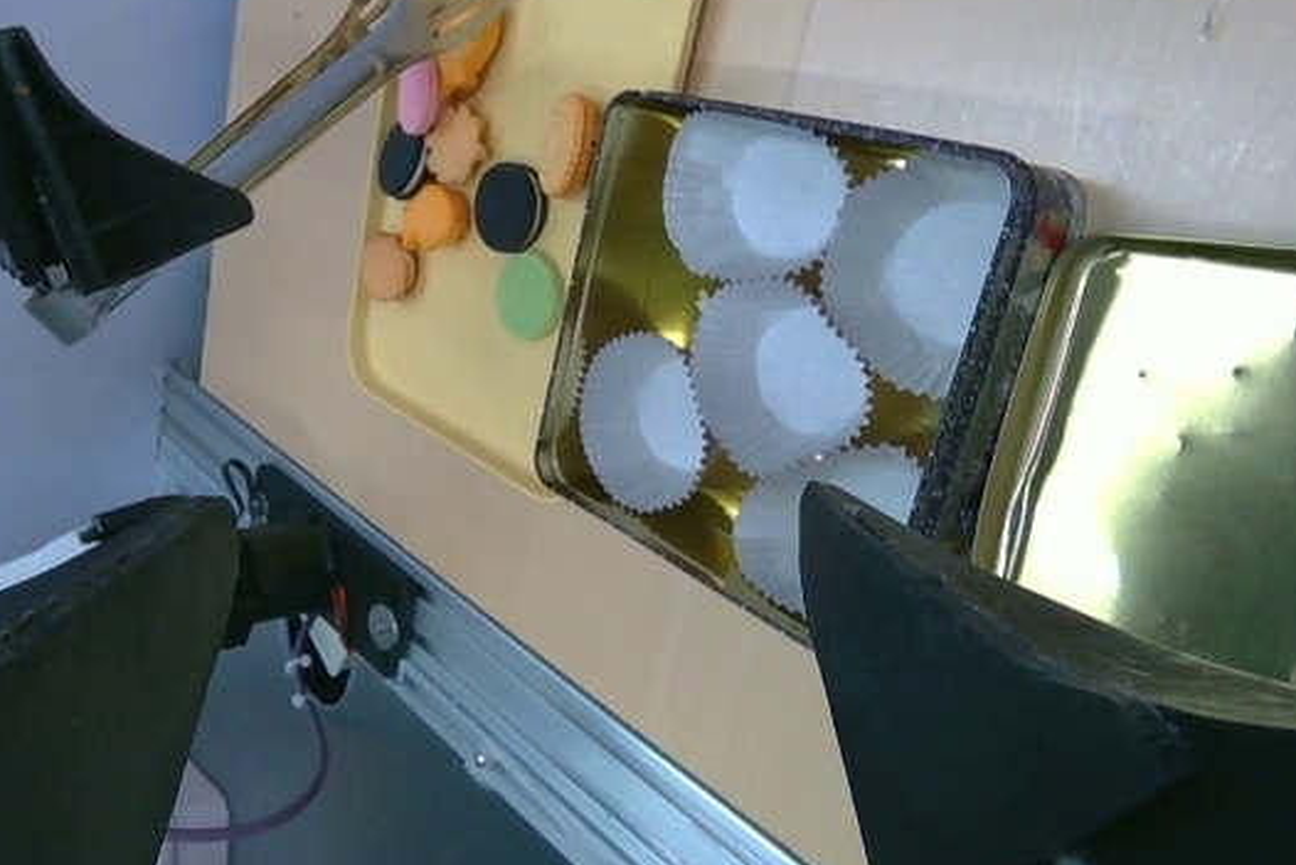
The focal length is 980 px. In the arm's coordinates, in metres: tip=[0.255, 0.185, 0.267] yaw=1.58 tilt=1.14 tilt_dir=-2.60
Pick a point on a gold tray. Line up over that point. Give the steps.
Gold tray: at (1161, 481)
Going straight down, the gripper lands at: (1091, 451)
Offset right in the image ≈ 0.019 m
Offset up in the image ≈ -0.008 m
Image right, in the arm's axes = (cos(yaw), sin(yaw)) = (cos(1.58), sin(1.58)) = (-0.009, 1.000)
Image up, in the arm's axes = (-sin(yaw), cos(yaw)) = (-1.000, -0.009)
Move = offset right × image right + offset up × image up = 0.019 × (-0.009, 1.000) + (-0.008) × (-1.000, -0.009) = (0.008, 0.019) m
Target = tip + move = (0.255, 0.185) + (0.008, 0.019) = (0.263, 0.204) m
Length of the move = √(0.008² + 0.019²) = 0.021 m
Lined up already (within 0.02 m)? 0.021 ≥ 0.02, so no
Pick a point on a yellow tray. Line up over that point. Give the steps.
Yellow tray: at (590, 30)
Going straight down, the gripper lands at: (1091, 451)
Offset right in the image ≈ -0.207 m
Offset up in the image ≈ 0.194 m
Image right, in the arm's axes = (cos(yaw), sin(yaw)) = (cos(1.58), sin(1.58)) = (-0.009, 1.000)
Image up, in the arm's axes = (-sin(yaw), cos(yaw)) = (-1.000, -0.009)
Move = offset right × image right + offset up × image up = -0.207 × (-0.009, 1.000) + 0.194 × (-1.000, -0.009) = (-0.192, -0.209) m
Target = tip + move = (0.255, 0.185) + (-0.192, -0.209) = (0.063, -0.024) m
Length of the move = √((-0.192)² + (-0.209)²) = 0.284 m
Lined up already (within 0.02 m)? 0.284 ≥ 0.02, so no
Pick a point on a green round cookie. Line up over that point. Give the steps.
Green round cookie: at (530, 292)
Going straight down, the gripper lands at: (1091, 451)
Offset right in the image ≈ -0.254 m
Offset up in the image ≈ 0.075 m
Image right, in the arm's axes = (cos(yaw), sin(yaw)) = (cos(1.58), sin(1.58)) = (-0.009, 1.000)
Image up, in the arm's axes = (-sin(yaw), cos(yaw)) = (-1.000, -0.009)
Move = offset right × image right + offset up × image up = -0.254 × (-0.009, 1.000) + 0.075 × (-1.000, -0.009) = (-0.073, -0.255) m
Target = tip + move = (0.255, 0.185) + (-0.073, -0.255) = (0.182, -0.070) m
Length of the move = √((-0.073)² + (-0.255)²) = 0.265 m
Lined up already (within 0.02 m)? 0.265 ≥ 0.02, so no
